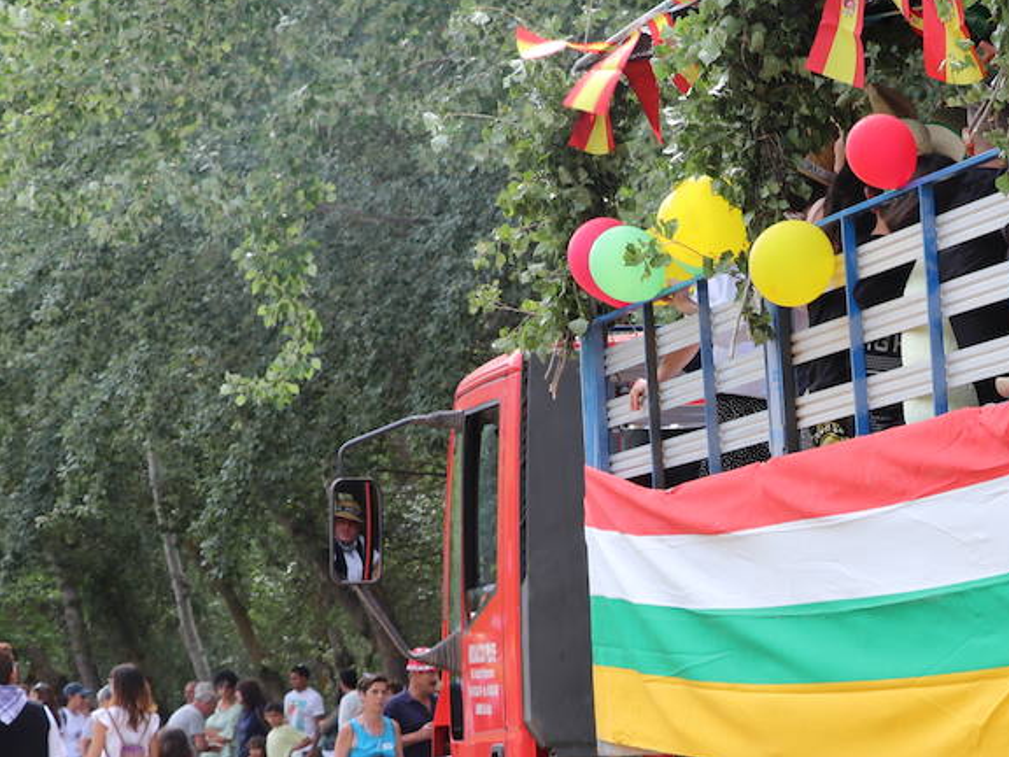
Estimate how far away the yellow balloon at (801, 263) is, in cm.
718.0
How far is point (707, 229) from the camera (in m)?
7.738
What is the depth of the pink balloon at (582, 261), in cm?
842.2
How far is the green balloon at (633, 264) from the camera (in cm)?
809.4
